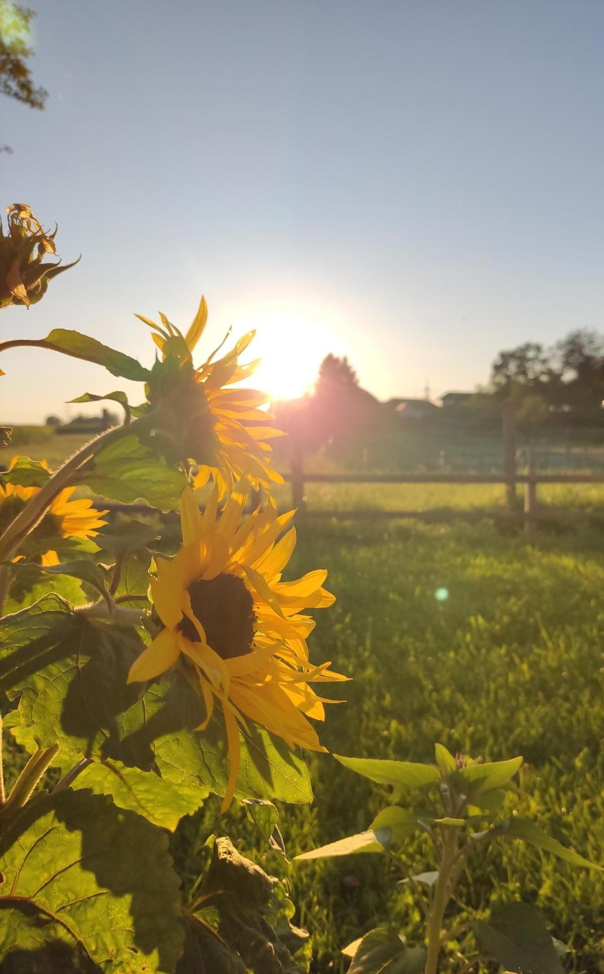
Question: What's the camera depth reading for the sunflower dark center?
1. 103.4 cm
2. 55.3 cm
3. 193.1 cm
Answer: 2

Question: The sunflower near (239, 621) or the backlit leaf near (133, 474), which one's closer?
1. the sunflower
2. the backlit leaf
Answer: 1

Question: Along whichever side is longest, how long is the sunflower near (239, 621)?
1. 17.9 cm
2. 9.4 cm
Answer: 1

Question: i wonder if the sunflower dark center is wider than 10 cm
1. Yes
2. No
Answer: 2

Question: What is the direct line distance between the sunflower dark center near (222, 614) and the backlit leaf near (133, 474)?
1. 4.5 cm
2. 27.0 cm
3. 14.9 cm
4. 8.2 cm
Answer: 3

